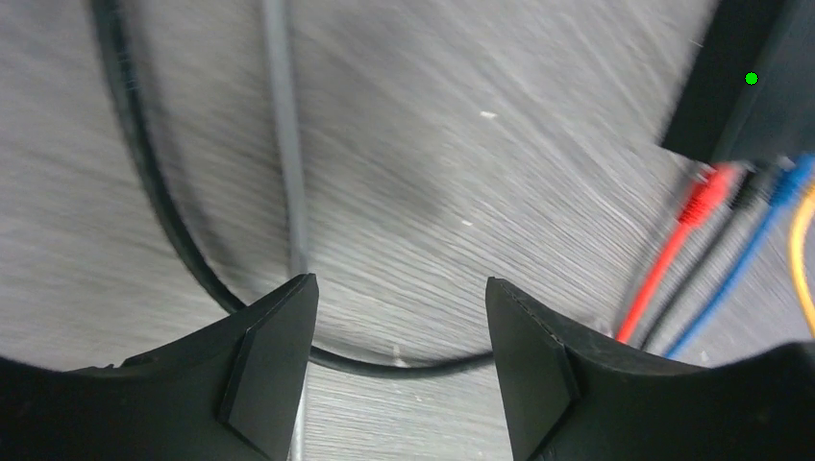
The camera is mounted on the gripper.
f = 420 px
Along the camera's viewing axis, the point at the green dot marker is 15 centimetres out.
